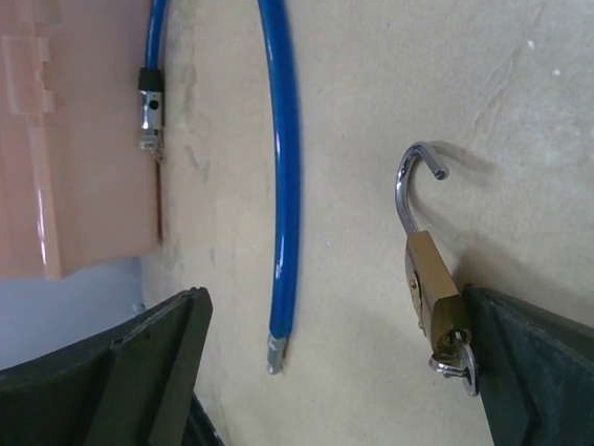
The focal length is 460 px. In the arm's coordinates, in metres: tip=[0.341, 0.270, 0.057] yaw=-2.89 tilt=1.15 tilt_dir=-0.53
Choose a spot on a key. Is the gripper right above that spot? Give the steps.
Key: pixel (456, 361)
Going straight down, the gripper lands at: (406, 272)
Error right in the image ≈ 0.028 m
Error up in the image ≈ -0.022 m
Image right, in the arm's axes = (cos(yaw), sin(yaw)) = (cos(-2.89), sin(-2.89)) = (-0.969, -0.249)
Image up, in the arm's axes = (-sin(yaw), cos(yaw)) = (0.249, -0.969)
Move = error right * image right + error up * image up = 0.028 * (-0.969, -0.249) + (-0.022) * (0.249, -0.969) = (-0.033, 0.014) m
New position = tip + move = (0.341, 0.270) + (-0.033, 0.014) = (0.308, 0.284) m
Length of the move = sqrt((-0.033)^2 + 0.014^2) = 0.036 m
Lined up (within 0.02 m)? 0.036 >= 0.02, so no
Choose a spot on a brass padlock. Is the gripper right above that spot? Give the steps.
Brass padlock: pixel (432, 289)
Going straight down, the gripper lands at: (406, 272)
Error right in the image ≈ 0.024 m
Error up in the image ≈ 0.001 m
Image right, in the arm's axes = (cos(yaw), sin(yaw)) = (cos(-2.89), sin(-2.89)) = (-0.969, -0.249)
Image up, in the arm's axes = (-sin(yaw), cos(yaw)) = (0.249, -0.969)
Move = error right * image right + error up * image up = 0.024 * (-0.969, -0.249) + 0.001 * (0.249, -0.969) = (-0.023, -0.007) m
New position = tip + move = (0.341, 0.270) + (-0.023, -0.007) = (0.318, 0.263) m
Length of the move = sqrt((-0.023)^2 + (-0.007)^2) = 0.024 m
Lined up (within 0.02 m)? 0.024 >= 0.02, so no
